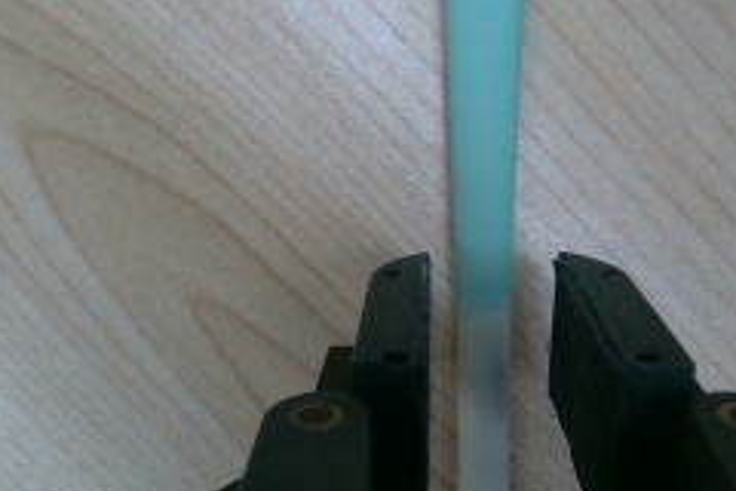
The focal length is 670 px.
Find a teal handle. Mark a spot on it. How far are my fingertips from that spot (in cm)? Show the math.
Where the fingertips would meet: at (490, 305), depth: about 11.2 cm
Teal handle: at (476, 213), depth: about 11.6 cm
Ahead = object depth - fingertip depth = 11.6 - 11.2 = 0.4 cm
Right of the fingertips: about -0.2 cm
Down from the fingertips: about -1.6 cm
Distance = sqrt(ahead^2 + right^2 + down^2) = sqrt(0.4^2 + (-0.2)^2 + (-1.6)^2) = 1.7 cm
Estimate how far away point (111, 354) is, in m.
0.116
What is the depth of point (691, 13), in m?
0.120
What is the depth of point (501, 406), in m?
0.119
